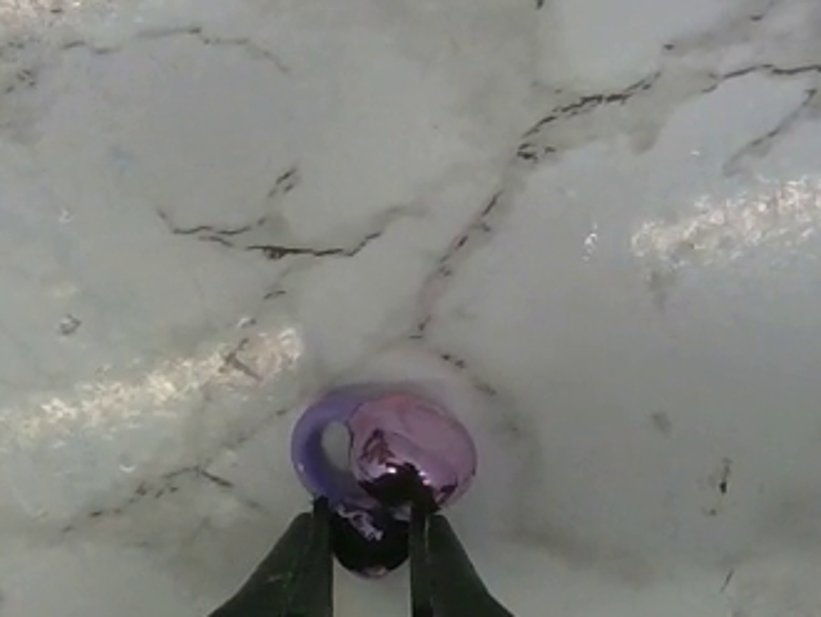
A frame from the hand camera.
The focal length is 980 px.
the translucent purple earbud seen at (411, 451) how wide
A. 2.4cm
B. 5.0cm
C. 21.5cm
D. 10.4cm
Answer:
A.
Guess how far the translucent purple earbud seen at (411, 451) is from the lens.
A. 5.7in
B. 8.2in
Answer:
A.
